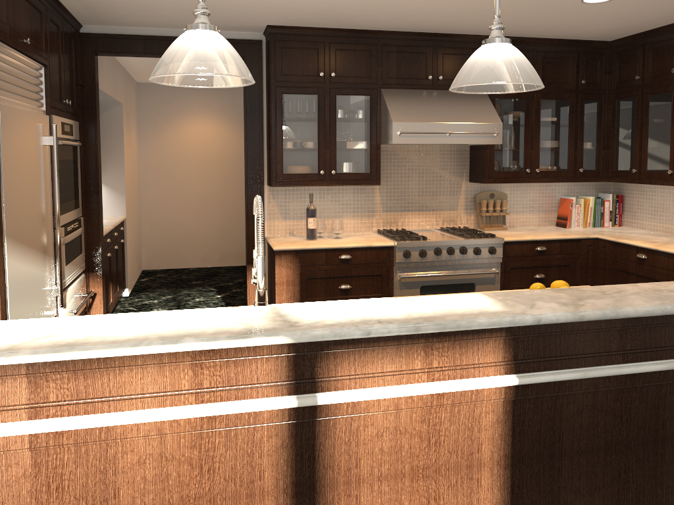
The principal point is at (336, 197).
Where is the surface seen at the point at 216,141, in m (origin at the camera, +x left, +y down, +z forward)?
(1.70, -0.79, 8.21)

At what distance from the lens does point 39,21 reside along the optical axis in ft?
11.2

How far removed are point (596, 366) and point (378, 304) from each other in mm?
715

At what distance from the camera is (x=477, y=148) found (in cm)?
512

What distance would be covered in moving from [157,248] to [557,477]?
7.05 metres

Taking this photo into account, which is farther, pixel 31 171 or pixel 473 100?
pixel 473 100

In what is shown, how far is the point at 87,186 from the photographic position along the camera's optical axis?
15.0ft

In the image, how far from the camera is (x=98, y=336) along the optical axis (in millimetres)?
1570

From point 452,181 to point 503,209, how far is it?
526 mm

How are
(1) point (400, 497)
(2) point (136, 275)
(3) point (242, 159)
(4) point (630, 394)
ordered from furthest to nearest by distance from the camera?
(3) point (242, 159) > (2) point (136, 275) > (4) point (630, 394) > (1) point (400, 497)

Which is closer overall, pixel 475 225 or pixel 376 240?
pixel 376 240

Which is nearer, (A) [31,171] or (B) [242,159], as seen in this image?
(A) [31,171]

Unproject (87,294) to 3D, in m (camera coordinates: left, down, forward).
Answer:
(1.82, 0.71, 4.24)

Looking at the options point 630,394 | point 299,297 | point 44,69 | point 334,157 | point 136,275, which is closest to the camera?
point 630,394

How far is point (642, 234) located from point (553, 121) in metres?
1.21

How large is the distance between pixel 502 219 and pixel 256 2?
293 centimetres

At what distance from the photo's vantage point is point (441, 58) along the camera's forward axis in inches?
190

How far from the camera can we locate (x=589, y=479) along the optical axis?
6.17 ft

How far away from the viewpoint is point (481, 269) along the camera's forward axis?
4.69 metres

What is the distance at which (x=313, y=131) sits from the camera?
183 inches

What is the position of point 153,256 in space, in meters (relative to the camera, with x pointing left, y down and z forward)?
(2.57, 0.83, 8.12)

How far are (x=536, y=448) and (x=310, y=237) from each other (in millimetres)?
2958

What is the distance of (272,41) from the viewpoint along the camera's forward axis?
452 cm
